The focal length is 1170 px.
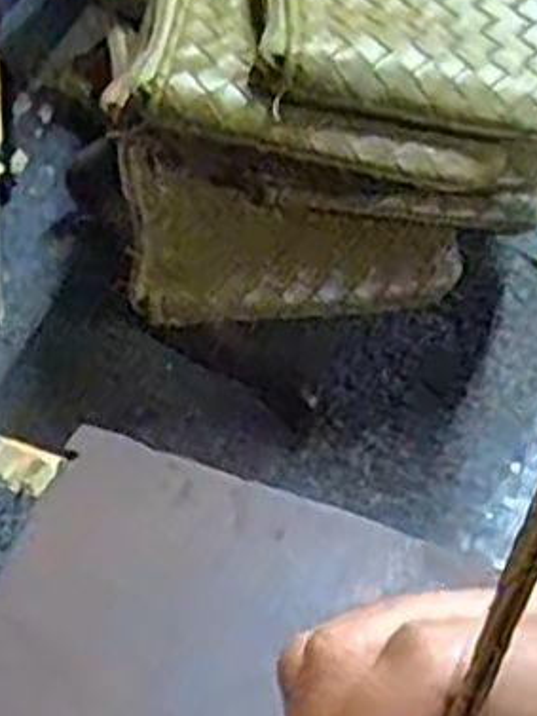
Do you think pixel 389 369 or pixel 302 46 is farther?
pixel 389 369

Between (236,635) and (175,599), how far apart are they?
0.020 metres

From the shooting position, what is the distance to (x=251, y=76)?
0.338m

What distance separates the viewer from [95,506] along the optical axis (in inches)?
13.58

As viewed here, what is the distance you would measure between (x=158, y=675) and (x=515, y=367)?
18.8cm

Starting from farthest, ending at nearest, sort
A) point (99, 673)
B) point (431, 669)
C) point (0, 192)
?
point (0, 192) → point (99, 673) → point (431, 669)

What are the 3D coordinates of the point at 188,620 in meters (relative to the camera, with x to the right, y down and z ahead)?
(-0.022, 0.072, 0.328)

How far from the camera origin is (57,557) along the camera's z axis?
33.5 centimetres

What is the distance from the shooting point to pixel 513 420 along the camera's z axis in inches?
16.68

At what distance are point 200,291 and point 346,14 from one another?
0.333 ft

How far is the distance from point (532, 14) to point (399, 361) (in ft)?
0.458

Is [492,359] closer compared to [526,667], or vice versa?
[526,667]

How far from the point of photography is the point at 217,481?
13.84 inches

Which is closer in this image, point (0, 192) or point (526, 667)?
point (526, 667)

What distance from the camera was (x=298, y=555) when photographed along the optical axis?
0.338 m

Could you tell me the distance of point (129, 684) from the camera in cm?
31.8

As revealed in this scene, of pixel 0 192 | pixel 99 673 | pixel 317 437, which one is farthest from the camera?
pixel 0 192

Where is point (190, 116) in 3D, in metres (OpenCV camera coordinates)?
(-0.022, -0.070, 0.336)

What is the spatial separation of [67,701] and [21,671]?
1.5 centimetres

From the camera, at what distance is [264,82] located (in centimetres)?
33.6

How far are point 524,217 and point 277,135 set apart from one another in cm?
11.5

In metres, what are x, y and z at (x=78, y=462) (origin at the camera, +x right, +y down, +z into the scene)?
(-0.056, 0.031, 0.352)

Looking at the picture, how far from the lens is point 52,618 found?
32.6 centimetres
